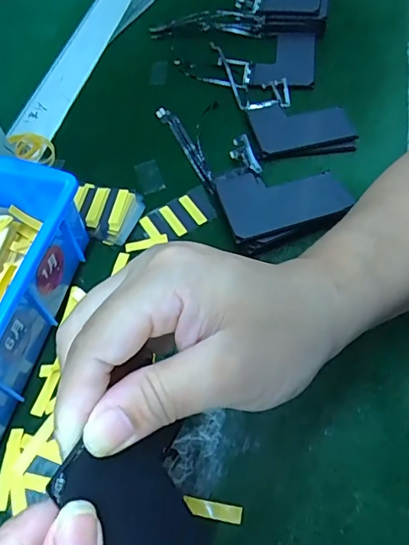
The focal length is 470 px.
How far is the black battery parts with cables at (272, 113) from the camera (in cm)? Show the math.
Edges: (175, 60), (343, 152)
Physical size ≈ 16.4 cm
Apparent size = √((343 − 175)² + (152 − 60)²) = 192 px
Distance from the camera = focal length × physical size ÷ apparent size = 470 × 16.4 ÷ 192 = 40.1 cm
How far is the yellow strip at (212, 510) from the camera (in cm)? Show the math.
Edges: (184, 501), (242, 513)
Physical size ≈ 3.0 cm
Apparent size = √((242 − 184)² + (513 − 501)²) = 59 px
Distance from the camera = focal length × physical size ÷ apparent size = 470 × 3.0 ÷ 59 = 23.9 cm
